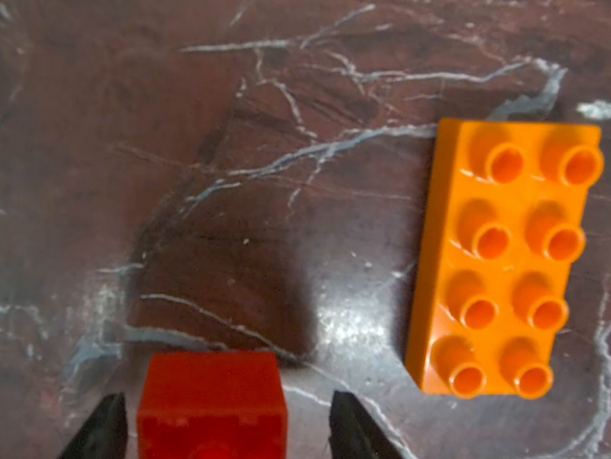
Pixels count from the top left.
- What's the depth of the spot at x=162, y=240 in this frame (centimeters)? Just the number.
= 9.5
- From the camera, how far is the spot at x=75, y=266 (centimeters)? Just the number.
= 9.2
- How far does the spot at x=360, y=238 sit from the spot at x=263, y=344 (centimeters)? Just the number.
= 3.7
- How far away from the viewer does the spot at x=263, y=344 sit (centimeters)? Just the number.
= 11.0
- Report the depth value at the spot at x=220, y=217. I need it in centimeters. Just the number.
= 9.7
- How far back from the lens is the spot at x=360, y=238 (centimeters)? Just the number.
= 10.7
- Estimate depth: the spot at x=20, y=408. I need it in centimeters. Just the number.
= 10.1
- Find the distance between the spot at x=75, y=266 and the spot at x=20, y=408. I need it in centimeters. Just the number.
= 4.3
